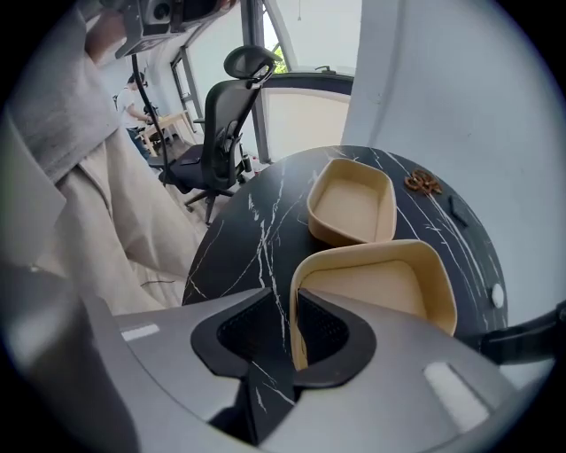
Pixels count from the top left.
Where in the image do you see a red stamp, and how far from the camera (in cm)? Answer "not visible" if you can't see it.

not visible

Taking 8.6 cm as the threshold, is the tub at [380, 285] beyond it from the camera? (Y/N)
Answer "not visible" if you can't see it.

Y

So how far is the spot at pixel [228, 115] from the spot at pixel [321, 224]?

82 cm

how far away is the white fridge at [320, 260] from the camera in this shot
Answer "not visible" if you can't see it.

not visible

